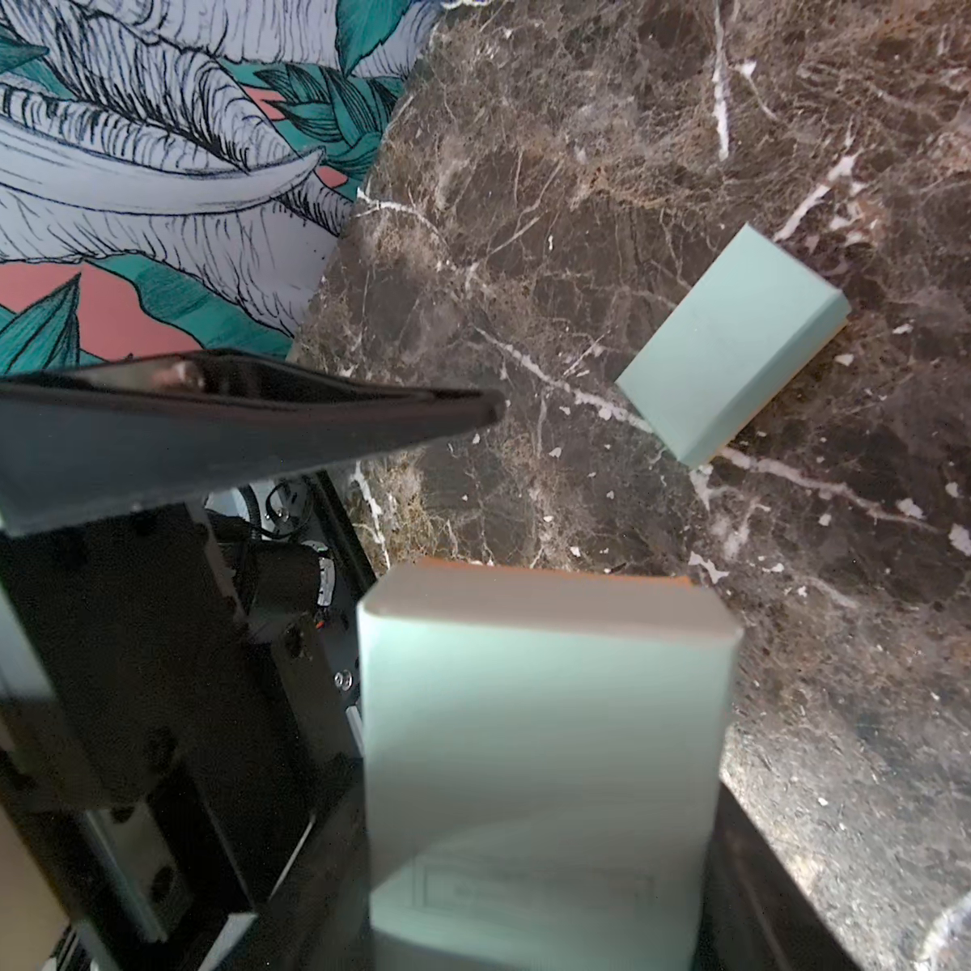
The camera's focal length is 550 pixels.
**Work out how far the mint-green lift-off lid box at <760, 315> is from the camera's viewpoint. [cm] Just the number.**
21.2

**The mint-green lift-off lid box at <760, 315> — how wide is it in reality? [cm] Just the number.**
5.4

